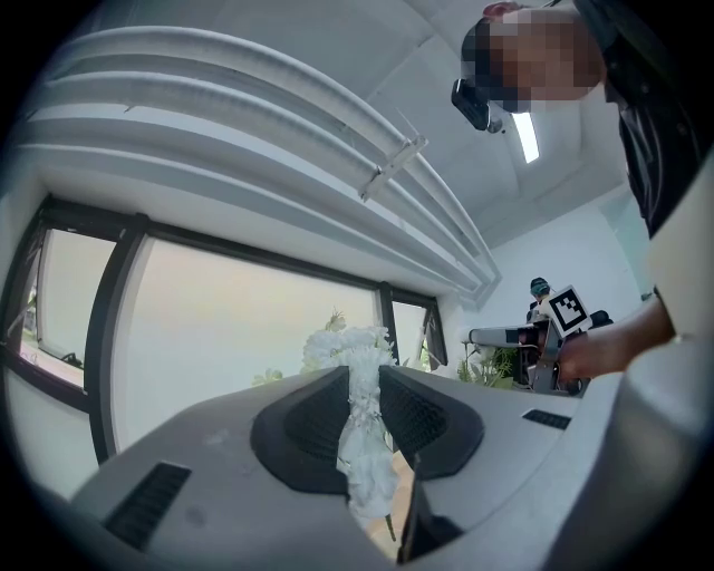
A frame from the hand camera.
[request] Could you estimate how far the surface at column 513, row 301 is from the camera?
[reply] 169.4 cm
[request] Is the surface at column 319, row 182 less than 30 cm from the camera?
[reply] No
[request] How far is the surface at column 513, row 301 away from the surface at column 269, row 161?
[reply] 269.9 cm
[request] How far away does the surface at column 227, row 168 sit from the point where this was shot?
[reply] 50.9 cm
